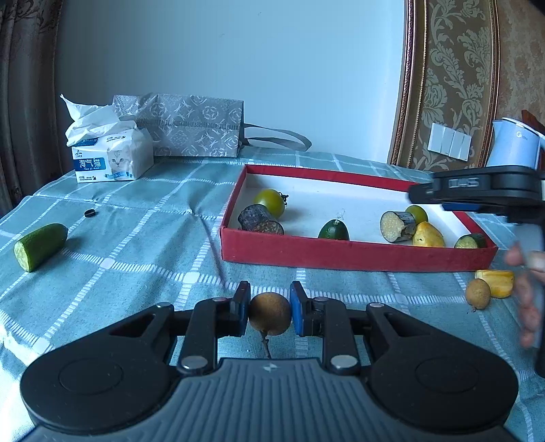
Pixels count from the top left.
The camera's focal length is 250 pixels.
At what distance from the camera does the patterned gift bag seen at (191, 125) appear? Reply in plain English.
Its depth is about 0.466 meters.
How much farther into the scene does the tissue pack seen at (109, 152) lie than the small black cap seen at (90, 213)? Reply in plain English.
The tissue pack seen at (109, 152) is farther by 0.072 meters.
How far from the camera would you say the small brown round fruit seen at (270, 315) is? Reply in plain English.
It's about 0.119 meters away.
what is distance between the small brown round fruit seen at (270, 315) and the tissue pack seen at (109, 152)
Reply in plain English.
About 0.376 meters, straight-line.
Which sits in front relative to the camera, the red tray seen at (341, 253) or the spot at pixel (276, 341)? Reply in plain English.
The spot at pixel (276, 341) is nearer the lens.
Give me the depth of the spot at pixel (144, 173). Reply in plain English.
The depth is 0.406 meters.
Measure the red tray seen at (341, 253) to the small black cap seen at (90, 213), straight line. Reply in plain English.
I get 0.298 meters.
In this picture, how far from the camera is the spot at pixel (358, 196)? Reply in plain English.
0.372 meters, roughly.
